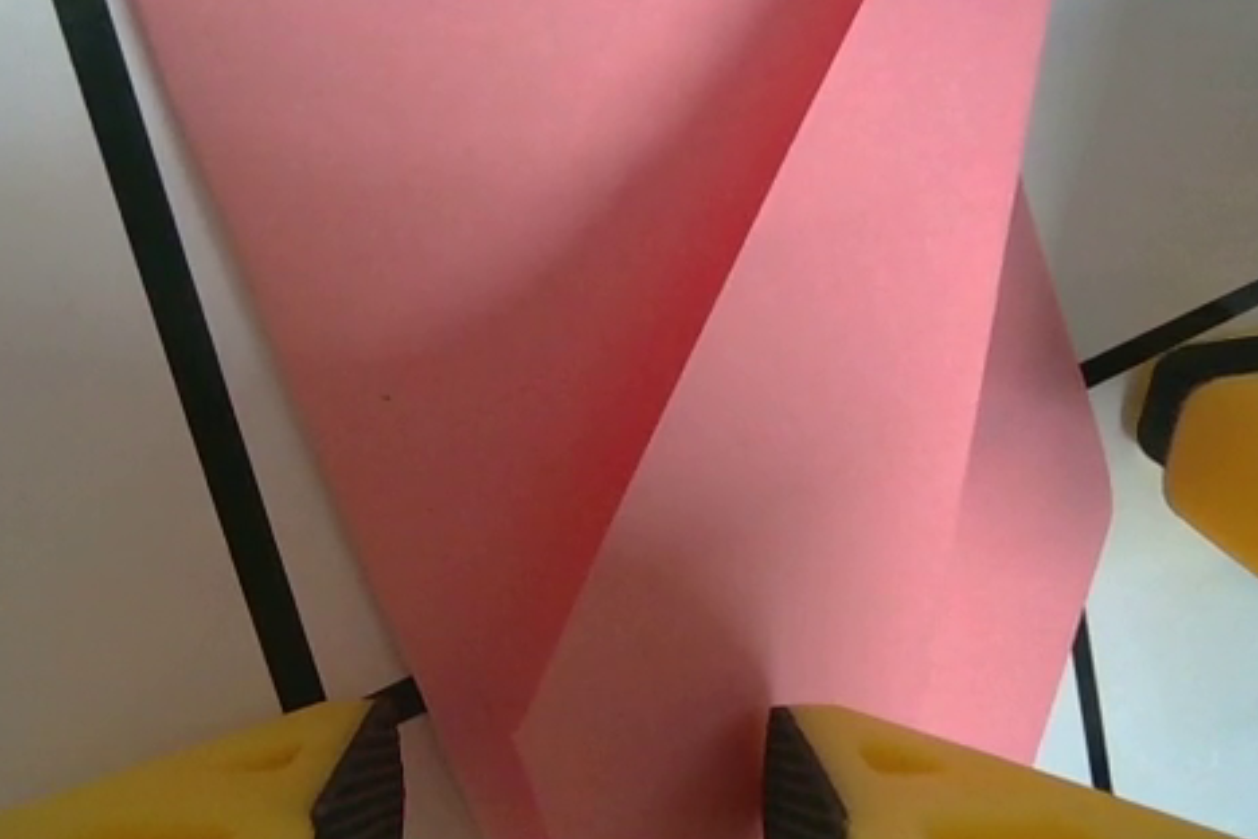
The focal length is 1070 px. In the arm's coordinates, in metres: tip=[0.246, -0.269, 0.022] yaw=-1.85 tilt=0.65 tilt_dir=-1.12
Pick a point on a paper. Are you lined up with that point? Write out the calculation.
Paper: pixel (600, 103)
Where the gripper would land if lowered vertically: (583, 751)
Error right in the picture ≈ 0.005 m
Error up in the picture ≈ 0.058 m
Picture right, in the arm's axes = (cos(yaw), sin(yaw)) = (cos(-1.85), sin(-1.85)) = (-0.276, -0.961)
Picture up, in the arm's axes = (-sin(yaw), cos(yaw)) = (0.961, -0.276)
Move = error right × picture right + error up × picture up = 0.005 × (-0.276, -0.961) + 0.058 × (0.961, -0.276) = (0.054, -0.021) m
New position = tip + move = (0.246, -0.269) + (0.054, -0.021) = (0.300, -0.290) m
Length of the move = √(0.054² + (-0.021)²) = 0.058 m
Lined up (within 0.02 m)? 0.058 ≥ 0.02, so no
